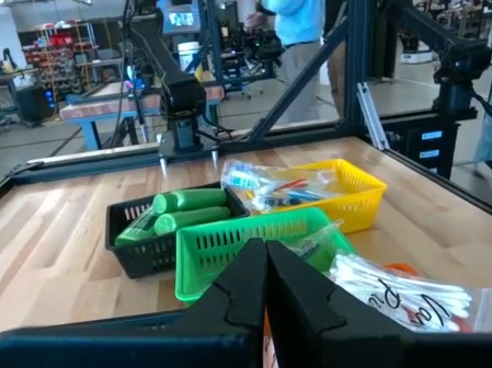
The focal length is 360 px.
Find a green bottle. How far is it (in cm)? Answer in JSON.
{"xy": [174, 220], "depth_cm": 37.3}
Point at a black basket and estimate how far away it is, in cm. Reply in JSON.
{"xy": [145, 256], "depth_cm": 37.9}
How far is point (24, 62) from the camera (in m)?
4.160
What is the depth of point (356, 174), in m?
0.456
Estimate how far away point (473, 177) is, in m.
2.503
